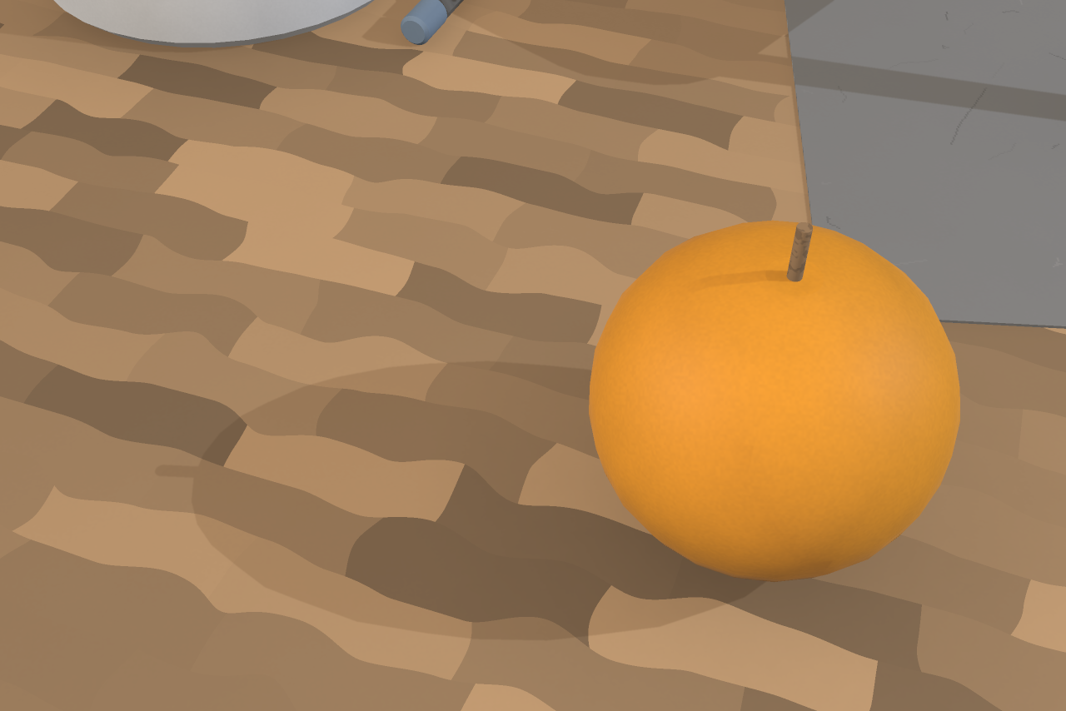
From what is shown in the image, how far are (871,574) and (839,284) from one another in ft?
0.20

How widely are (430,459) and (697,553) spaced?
6.4cm

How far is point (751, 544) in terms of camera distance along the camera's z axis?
19.0 centimetres

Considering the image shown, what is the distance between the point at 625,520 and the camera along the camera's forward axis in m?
0.23

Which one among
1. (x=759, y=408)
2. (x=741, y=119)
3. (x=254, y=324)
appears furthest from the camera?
(x=741, y=119)

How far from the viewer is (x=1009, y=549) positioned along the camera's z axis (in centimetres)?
22.4

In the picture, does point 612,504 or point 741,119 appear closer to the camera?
point 612,504

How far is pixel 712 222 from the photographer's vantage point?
0.951 ft

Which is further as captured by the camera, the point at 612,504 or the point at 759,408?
the point at 612,504

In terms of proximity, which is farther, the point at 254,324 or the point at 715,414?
the point at 254,324

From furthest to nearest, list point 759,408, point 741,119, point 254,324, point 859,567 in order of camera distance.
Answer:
point 741,119 → point 254,324 → point 859,567 → point 759,408

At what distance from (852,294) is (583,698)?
81 millimetres

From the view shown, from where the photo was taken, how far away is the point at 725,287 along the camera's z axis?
19.0 cm

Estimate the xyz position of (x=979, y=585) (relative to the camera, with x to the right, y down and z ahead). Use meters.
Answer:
(0.082, 0.042, 0.219)

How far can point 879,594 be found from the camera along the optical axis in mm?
218

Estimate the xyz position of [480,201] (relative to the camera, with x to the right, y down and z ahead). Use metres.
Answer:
(-0.013, -0.038, 0.296)

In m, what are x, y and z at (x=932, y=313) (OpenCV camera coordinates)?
(0.066, -0.007, 0.198)

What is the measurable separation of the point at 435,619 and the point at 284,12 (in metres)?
0.20

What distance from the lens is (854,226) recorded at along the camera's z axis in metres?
0.29

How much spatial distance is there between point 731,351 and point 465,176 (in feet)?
0.45

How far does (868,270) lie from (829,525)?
4.2 cm

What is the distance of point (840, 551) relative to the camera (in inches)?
7.54

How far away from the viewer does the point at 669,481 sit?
0.19 m
